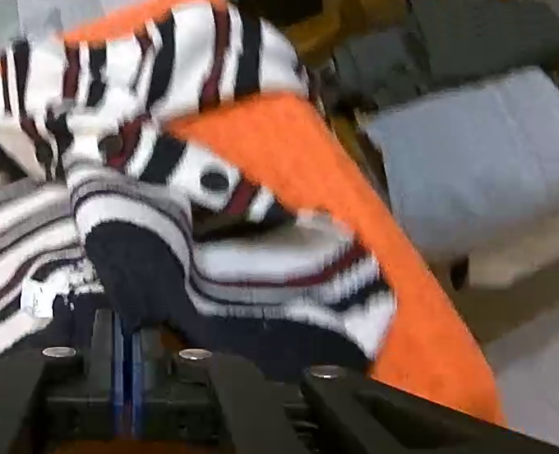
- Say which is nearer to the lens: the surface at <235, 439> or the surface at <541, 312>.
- The surface at <235, 439> is nearer.
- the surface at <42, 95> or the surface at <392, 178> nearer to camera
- the surface at <42, 95>
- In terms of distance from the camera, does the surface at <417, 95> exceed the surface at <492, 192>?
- yes
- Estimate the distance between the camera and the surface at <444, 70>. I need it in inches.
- 31.7 in.
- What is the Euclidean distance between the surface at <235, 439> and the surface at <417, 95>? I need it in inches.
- Looks like 31.6 in.
